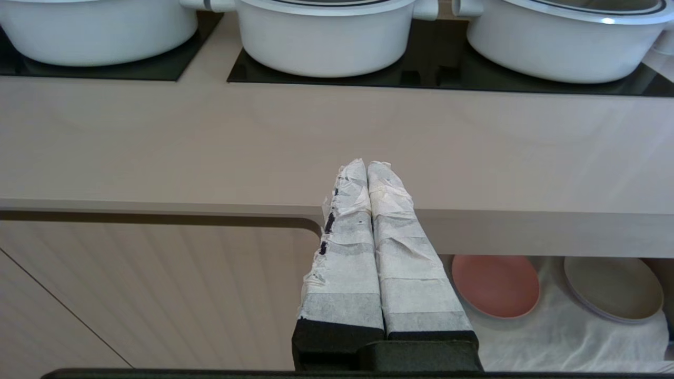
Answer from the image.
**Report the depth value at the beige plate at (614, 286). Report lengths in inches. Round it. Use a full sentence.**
The range from the camera to the beige plate at (614, 286) is 30 inches.

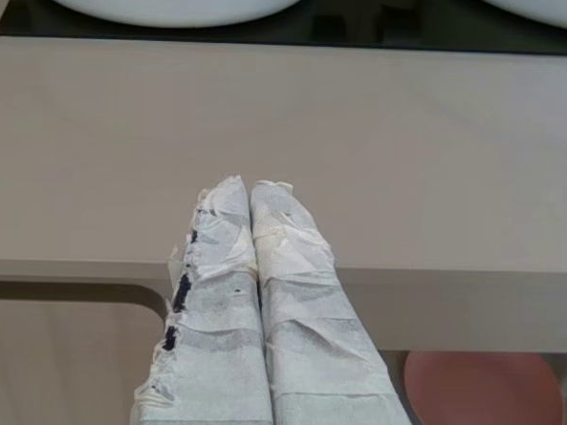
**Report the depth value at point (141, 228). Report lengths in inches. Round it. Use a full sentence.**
The range from the camera to point (141, 228) is 15 inches.

